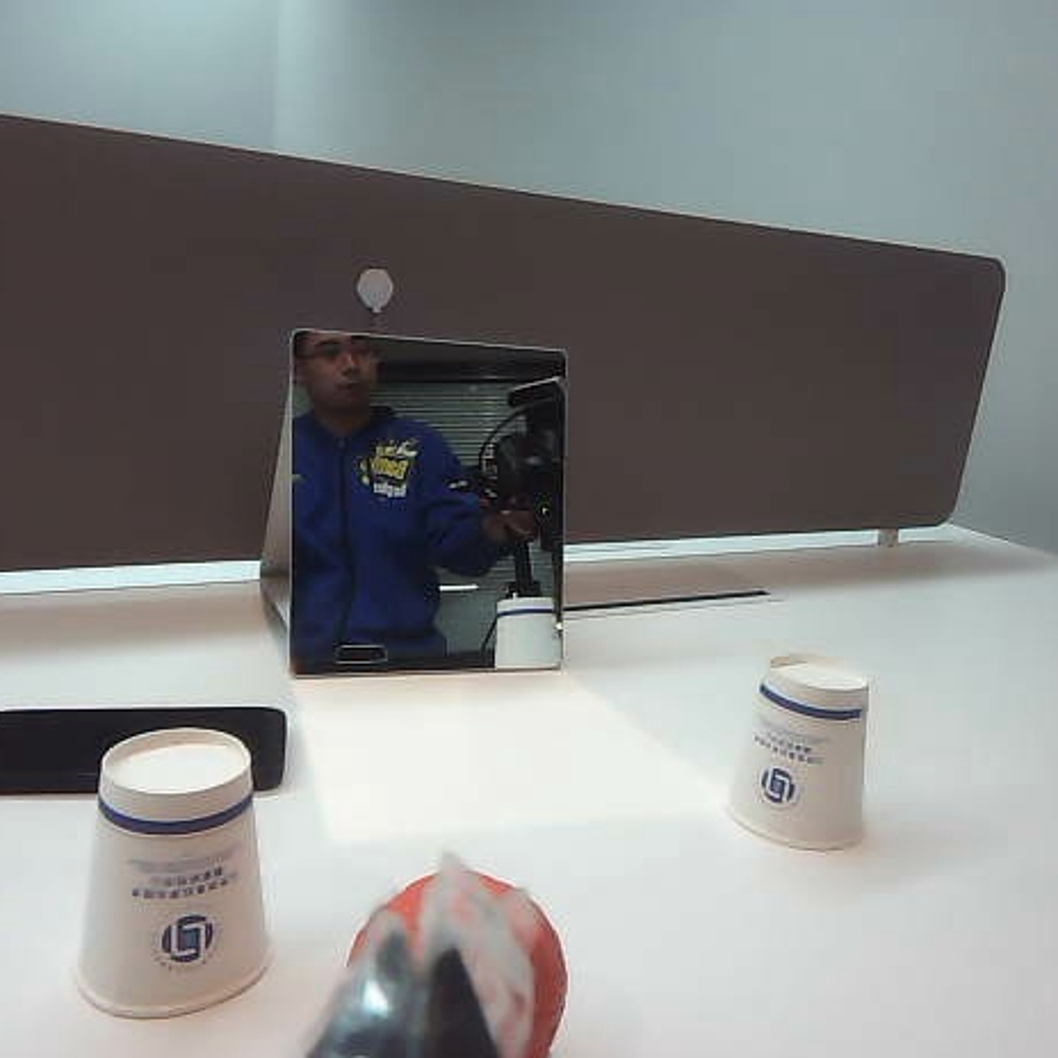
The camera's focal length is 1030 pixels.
Tell me the actual length of the cup seen at 174,940. Use mm. Answer in JSON.
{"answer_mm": 102}

Width across the cup seen at 174,940, please. Use mm. Answer in JSON.
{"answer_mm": 59}

Distance from camera: which is greater, the black phone seen at 19,751 or the cup seen at 174,940? Answer in JSON.
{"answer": "black phone"}

